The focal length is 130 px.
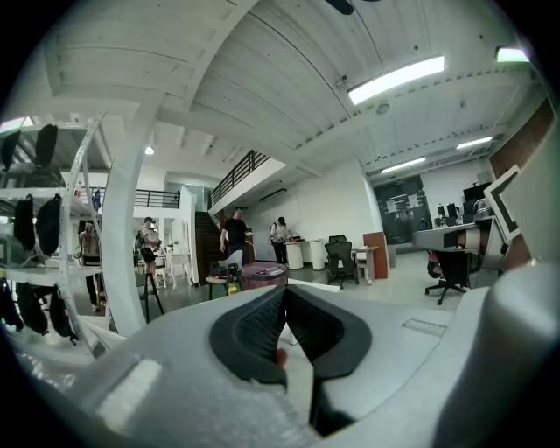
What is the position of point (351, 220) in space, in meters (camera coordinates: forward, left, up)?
(2.870, -1.621, -0.003)

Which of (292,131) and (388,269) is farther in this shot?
(388,269)

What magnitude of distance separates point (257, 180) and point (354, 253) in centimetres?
282.3

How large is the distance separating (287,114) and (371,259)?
3.03 meters

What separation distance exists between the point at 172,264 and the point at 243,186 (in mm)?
2738

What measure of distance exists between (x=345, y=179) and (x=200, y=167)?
577.0cm

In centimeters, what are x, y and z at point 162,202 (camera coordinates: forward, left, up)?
(428.9, 489.7, 71.3)

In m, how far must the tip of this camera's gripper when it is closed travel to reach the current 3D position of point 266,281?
0.65

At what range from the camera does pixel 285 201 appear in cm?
416.0

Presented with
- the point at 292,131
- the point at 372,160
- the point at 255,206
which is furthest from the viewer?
the point at 255,206

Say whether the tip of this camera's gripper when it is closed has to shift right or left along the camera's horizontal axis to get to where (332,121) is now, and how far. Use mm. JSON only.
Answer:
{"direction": "right", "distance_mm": 822}

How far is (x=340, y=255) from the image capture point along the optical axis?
93.79 inches

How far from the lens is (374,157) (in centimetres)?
280.2

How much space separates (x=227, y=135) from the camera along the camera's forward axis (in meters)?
1.59

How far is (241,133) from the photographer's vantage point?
1.64 m

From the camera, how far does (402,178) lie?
3415mm

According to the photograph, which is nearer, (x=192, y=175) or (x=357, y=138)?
(x=357, y=138)

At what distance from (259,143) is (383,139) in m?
2.54

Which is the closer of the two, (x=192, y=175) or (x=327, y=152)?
(x=327, y=152)

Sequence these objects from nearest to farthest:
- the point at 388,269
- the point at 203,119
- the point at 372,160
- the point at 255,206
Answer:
the point at 203,119
the point at 388,269
the point at 372,160
the point at 255,206

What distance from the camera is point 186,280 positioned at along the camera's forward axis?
9.145 feet

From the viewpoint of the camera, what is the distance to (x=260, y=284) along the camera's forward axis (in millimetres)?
684

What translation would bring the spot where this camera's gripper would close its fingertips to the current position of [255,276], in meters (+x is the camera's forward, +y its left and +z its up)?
(0.585, 0.158, -0.266)

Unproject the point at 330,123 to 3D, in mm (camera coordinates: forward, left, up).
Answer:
(1826, -801, 1594)

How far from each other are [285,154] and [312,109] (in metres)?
0.91

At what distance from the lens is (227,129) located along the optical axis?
148.4cm

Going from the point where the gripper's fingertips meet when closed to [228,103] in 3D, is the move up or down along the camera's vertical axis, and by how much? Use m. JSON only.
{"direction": "up", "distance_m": 1.544}
